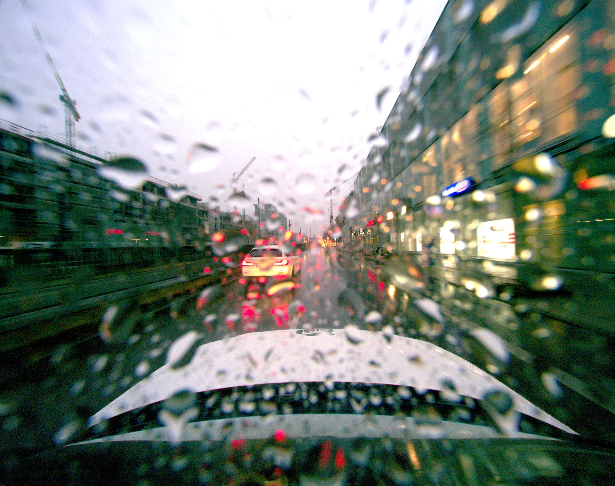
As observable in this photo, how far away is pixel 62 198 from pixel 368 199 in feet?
198

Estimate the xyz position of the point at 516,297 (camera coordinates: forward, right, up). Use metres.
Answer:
(6.00, 5.33, -1.45)

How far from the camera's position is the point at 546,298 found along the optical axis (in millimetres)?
5811

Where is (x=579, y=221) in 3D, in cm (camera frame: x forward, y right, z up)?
(807, 940, 69)

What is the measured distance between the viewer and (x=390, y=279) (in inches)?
370

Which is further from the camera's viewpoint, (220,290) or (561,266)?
(561,266)

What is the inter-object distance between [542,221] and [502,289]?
5.82m

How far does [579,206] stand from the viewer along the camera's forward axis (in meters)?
8.04

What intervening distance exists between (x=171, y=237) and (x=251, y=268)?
13.2m

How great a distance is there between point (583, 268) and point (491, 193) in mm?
4533

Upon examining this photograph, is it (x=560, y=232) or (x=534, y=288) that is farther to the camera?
(x=560, y=232)

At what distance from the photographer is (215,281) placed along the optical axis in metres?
8.23

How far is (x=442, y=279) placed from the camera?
907 cm

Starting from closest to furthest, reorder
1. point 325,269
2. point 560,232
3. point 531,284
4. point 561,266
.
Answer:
point 531,284 → point 561,266 → point 560,232 → point 325,269

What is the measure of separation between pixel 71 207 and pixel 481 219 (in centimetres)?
6336

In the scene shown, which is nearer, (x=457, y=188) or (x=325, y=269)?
(x=457, y=188)

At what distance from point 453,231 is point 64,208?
63.6 metres

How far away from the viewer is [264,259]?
7.41m

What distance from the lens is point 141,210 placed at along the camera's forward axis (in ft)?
197

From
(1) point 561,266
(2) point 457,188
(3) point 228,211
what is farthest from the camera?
(3) point 228,211

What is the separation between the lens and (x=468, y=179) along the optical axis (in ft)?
45.3

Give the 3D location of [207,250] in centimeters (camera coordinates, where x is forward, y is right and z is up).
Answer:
(843, -380, -30)

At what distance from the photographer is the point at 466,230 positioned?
14.6 m
